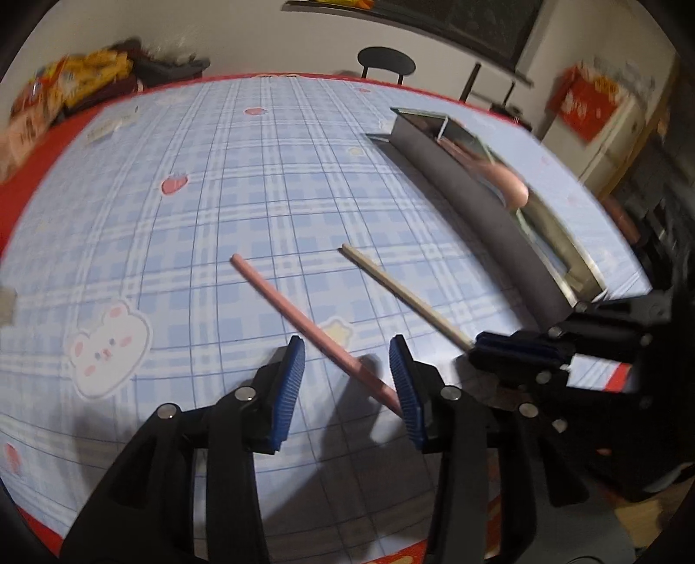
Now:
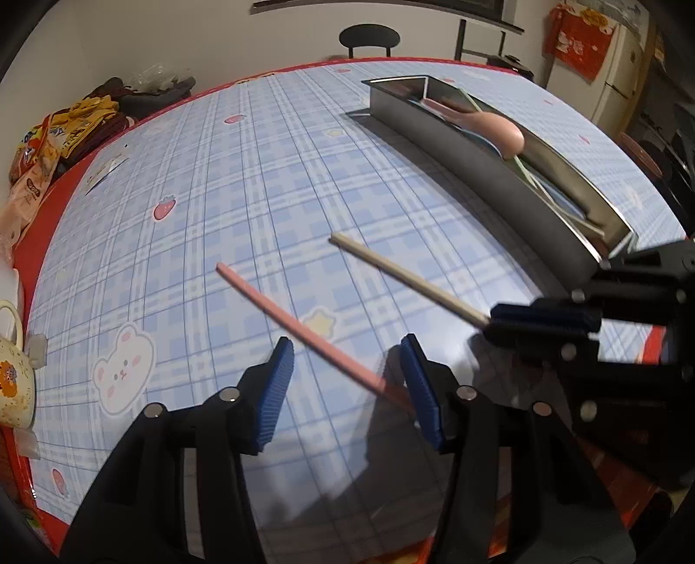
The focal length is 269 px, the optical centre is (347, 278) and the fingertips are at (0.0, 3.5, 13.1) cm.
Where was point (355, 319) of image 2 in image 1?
[370, 333]
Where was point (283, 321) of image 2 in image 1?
[301, 325]
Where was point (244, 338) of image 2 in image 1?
[258, 337]
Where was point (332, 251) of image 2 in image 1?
[351, 266]
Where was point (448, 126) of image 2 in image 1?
[463, 170]
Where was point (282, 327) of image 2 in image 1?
[299, 331]
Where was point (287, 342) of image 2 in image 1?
[299, 341]
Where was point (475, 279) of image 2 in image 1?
[472, 312]
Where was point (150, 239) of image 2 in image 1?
[155, 212]
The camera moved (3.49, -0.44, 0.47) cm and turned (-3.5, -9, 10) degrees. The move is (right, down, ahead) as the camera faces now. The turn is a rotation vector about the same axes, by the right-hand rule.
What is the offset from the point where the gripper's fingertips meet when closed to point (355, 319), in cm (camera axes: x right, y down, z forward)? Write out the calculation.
In image 1: (370, 333)
Lens distortion: small
With the camera's turn undone = (370, 333) rotated by (3.5, 9, -10) degrees = (421, 309)
Parallax in x = 421 - 355 = 66 px
Pixels from centre = 421 - 347 = 74 px
Depth = (focal length · move right - pixels from centre · move ahead) / parallax = (269 · 3.49 - 74 · 0.47) / 66 = (938.81 - 34.78) / 66 = 904.03 / 66 = 13.7 cm
Right of the camera = (x - centre x) · depth / focal length = (355 - 347) · 13.7 / 269 = 0.4 cm
Down from the camera = (y - centre y) · depth / focal length = (319 - 278) · 13.7 / 269 = 2.1 cm
Offset = (right, down, depth) - fingertips = (0.4, 2.1, 13.7) - (0.0, 3.5, 13.1) = (0.4, -1.4, 0.6) cm
Is that point where the fingertips would close? maybe
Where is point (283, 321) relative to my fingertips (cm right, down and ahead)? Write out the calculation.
In image 1: (301, 325)
Lens distortion: small
With the camera's turn undone = (301, 325) rotated by (3.5, 9, -10) degrees = (351, 311)
Parallax in x = 351 - 283 = 68 px
Pixels from centre = 351 - 347 = 4 px
Depth = (focal length · move right - pixels from centre · move ahead) / parallax = (269 · 3.49 - 4 · 0.47) / 68 = (938.81 - 1.88) / 68 = 936.93 / 68 = 13.8 cm
Right of the camera = (x - centre x) · depth / focal length = (283 - 347) · 13.8 / 269 = -3.3 cm
Down from the camera = (y - centre y) · depth / focal length = (321 - 278) · 13.8 / 269 = 2.2 cm
Offset = (right, down, depth) - fingertips = (-3.3, 2.2, 13.8) - (0.0, 3.5, 13.1) = (-3.3, -1.3, 0.7) cm
Is that point where the fingertips would close? maybe
